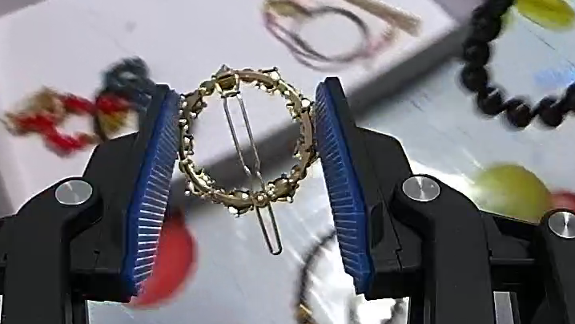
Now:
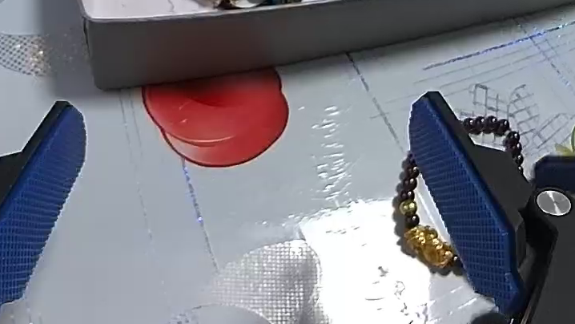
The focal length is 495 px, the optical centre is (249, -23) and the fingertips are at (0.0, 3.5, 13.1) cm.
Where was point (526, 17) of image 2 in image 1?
[413, 82]
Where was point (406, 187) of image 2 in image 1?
[299, 292]
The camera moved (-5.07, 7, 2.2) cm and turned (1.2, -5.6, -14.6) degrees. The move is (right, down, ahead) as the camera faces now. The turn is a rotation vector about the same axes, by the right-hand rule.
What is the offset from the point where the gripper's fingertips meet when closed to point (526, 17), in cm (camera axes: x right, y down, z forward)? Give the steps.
Match in image 1: (413, 82)
Lens distortion: significant, but it mostly cancels in the depth
With the camera's turn undone = (413, 82) rotated by (-1.2, 5.6, 14.6) degrees = (434, 143)
Disparity in y = 143 − 17 = 126 px
Pixels from centre = 143 − (-23) = 166 px
Depth = (focal length × move down − pixels from centre × move ahead) ÷ disparity = (495 × 7 − 166 × 2.2) ÷ 126 = (3465 − 365.2) ÷ 126 = 3099.8 ÷ 126 = 24.6 cm
Right of the camera ≈ 15.5 cm
Down from the camera ≈ 2.2 cm
From the fingertips = (right, down, depth) − fingertips = (15.5, 2.2, 24.6) − (0.0, 3.5, 13.1) = (15.5, -1.3, 11.5) cm
Between the fingers? no
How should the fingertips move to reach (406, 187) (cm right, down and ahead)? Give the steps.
Match in image 1: (299, 292)
Lens distortion: too large to triangulate
Depth ≈ 15.7 cm
Right of the camera ≈ 5.5 cm
Down from the camera ≈ 7.4 cm
From the fingertips = (right, down, depth) − fingertips = (5.5, 7.4, 15.7) − (0.0, 3.5, 13.1) = (5.5, 3.9, 2.6) cm
Between the fingers? no
